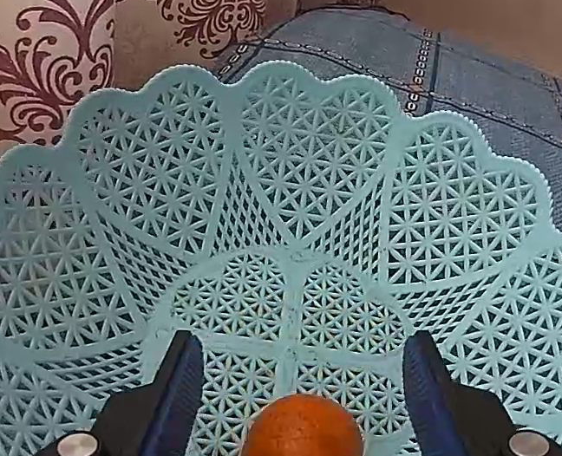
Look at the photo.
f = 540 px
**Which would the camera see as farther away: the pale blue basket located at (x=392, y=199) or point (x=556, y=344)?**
pale blue basket located at (x=392, y=199)

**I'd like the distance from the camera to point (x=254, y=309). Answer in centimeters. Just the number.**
20.7

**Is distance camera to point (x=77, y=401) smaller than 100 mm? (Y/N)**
N

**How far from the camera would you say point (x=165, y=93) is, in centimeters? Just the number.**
21.4

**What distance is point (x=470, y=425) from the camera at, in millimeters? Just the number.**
84

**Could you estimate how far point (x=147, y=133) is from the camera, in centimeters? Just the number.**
21.2

